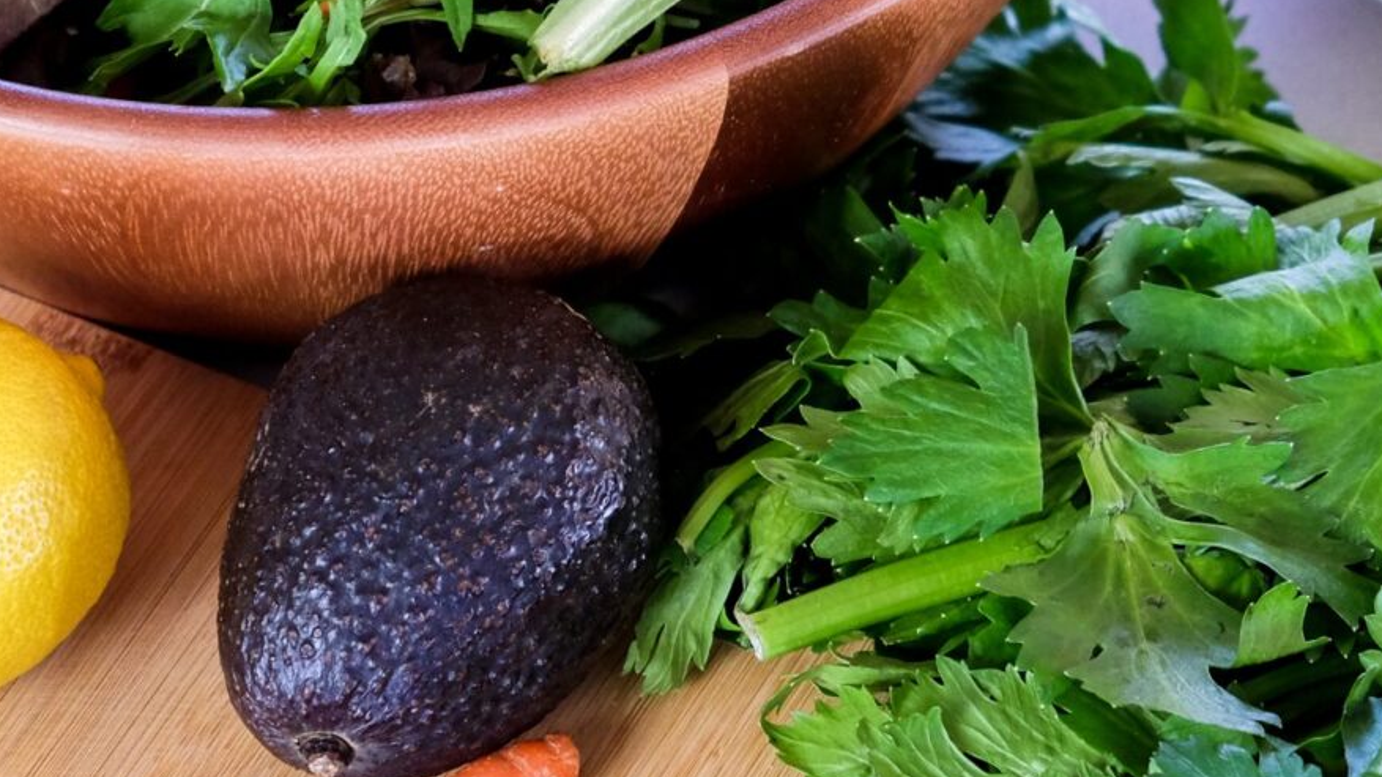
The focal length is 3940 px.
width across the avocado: 6.8 cm
